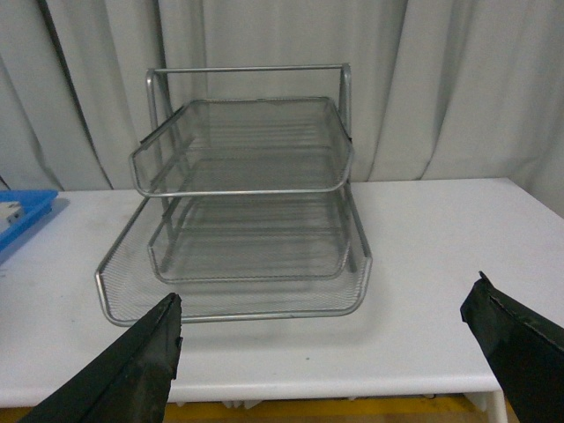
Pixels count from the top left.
Q1. I'm checking: the point at column 296, row 257 further than 300 mm from the camera?
A1. yes

Q2. how far away is the point at column 466, row 319 from the camera in this shot
I need it in millimeters. Digits only.
A2. 103

Q3. what is distance of the point at column 466, row 63 to the camera
I need it in millimeters. Digits only.
A3. 629

Q4. Tell me if the point at column 129, row 144 is beyond 300 mm from the camera.
A4. yes

Q5. Estimate the distance that separates the point at column 269, row 89 and the point at column 466, row 319. I need it in millimeters. Digits only.
A5. 620

Q6. does the point at column 76, row 392 exceed 27 mm in distance from the camera
A6. yes

Q7. Can you tell how far the point at column 269, row 89 is from the camera? I need it in millimeters. Digits only.
A7. 657

Q8. does the point at column 20, row 210 sit further than 490 mm away from the lens
A8. yes

